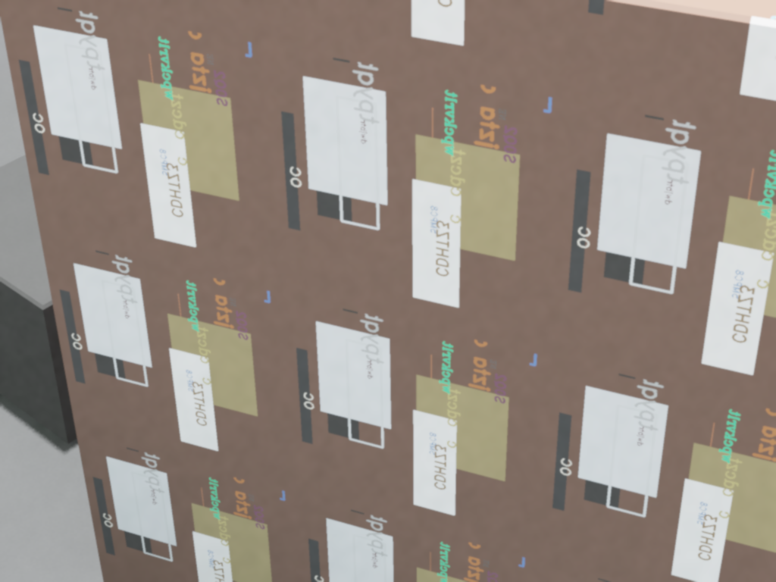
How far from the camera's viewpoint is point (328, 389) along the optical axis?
0.320 m

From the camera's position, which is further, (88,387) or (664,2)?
(88,387)

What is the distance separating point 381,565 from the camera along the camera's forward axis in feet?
1.137

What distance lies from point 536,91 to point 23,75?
0.343 ft

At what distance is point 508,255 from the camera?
0.927ft

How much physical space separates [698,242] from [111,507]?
0.559ft

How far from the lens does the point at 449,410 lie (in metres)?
0.311

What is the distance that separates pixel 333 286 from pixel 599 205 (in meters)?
0.060

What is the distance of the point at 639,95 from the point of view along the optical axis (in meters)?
0.253

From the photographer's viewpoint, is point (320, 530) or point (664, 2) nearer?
point (664, 2)

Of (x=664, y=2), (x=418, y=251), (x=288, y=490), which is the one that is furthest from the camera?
(x=288, y=490)

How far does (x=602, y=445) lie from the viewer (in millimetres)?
301

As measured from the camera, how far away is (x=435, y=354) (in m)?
0.303

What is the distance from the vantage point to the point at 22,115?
308 mm

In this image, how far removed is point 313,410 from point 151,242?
0.160 feet

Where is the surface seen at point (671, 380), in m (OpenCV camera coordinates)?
(0.052, 0.016, 0.285)

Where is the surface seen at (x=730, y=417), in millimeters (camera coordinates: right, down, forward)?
(63, 23, 285)

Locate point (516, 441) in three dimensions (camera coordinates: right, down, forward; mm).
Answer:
(26, 30, 309)

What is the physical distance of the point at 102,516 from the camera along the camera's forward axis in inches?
14.77

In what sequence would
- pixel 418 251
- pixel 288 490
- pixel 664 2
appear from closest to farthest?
pixel 664 2 → pixel 418 251 → pixel 288 490

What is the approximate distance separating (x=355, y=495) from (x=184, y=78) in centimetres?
10.2

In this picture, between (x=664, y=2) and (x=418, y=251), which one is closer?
(x=664, y=2)

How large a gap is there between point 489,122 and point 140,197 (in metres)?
0.079
